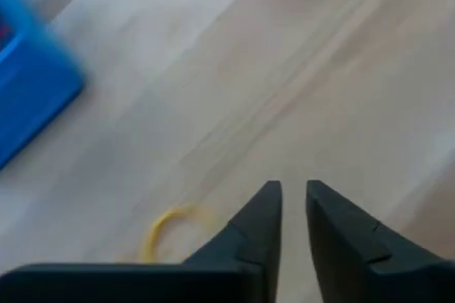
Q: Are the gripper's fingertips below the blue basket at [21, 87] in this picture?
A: yes
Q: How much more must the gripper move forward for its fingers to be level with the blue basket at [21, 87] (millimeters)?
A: 64
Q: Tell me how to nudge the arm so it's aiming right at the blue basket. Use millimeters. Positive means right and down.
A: -130, -23
